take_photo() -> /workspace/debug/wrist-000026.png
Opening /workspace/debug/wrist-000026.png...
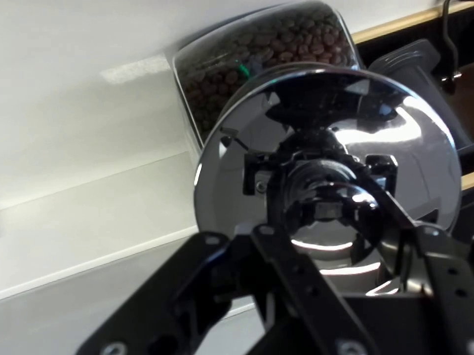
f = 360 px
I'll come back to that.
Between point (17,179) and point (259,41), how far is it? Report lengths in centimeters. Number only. 31.5
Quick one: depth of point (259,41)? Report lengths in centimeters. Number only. 25.8
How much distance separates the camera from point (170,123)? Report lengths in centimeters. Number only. 40.1
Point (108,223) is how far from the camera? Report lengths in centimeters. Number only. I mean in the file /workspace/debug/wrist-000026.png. 43.0
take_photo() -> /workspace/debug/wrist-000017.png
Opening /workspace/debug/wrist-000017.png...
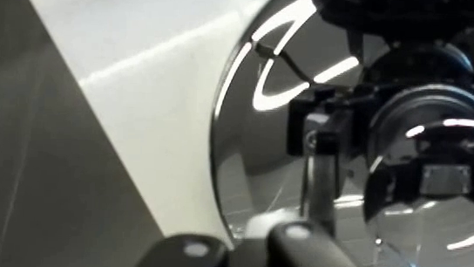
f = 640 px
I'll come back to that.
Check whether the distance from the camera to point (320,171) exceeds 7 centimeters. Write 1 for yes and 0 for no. 1
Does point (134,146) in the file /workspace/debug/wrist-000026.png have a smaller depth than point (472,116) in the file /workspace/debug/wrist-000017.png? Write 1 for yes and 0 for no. 0
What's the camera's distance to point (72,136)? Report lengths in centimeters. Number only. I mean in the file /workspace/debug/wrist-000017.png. 38.5
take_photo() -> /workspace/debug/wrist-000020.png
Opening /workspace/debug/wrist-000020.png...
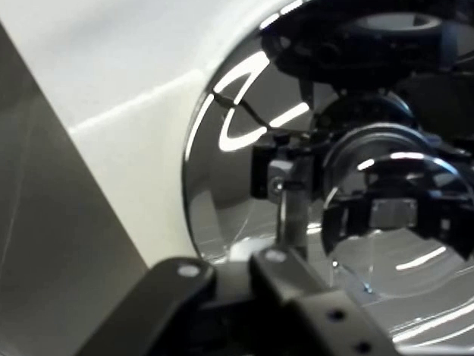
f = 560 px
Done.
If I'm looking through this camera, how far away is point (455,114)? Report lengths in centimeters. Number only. 16.2
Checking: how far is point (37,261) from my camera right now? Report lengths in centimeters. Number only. 39.9
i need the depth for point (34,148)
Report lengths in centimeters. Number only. 36.9
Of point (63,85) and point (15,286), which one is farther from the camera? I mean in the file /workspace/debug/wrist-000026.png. point (15,286)
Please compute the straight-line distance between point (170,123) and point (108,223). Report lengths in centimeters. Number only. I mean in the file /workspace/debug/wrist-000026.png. 13.9
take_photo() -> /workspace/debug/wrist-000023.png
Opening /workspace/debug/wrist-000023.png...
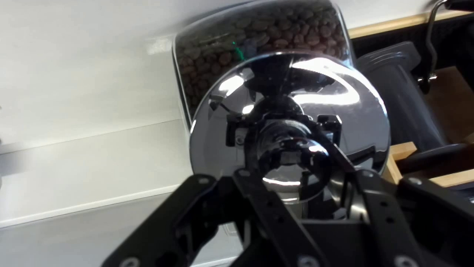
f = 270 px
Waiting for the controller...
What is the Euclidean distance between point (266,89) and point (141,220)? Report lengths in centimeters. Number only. 27.7
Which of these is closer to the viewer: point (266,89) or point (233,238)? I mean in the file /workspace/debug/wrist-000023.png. point (266,89)
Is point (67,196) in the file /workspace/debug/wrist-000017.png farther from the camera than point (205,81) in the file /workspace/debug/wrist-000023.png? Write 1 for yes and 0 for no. 1
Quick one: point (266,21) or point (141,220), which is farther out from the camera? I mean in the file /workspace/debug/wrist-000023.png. point (141,220)
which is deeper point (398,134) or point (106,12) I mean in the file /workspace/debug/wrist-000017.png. point (106,12)
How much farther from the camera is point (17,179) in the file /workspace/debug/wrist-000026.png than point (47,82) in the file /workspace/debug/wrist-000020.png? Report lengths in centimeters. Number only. 23.0
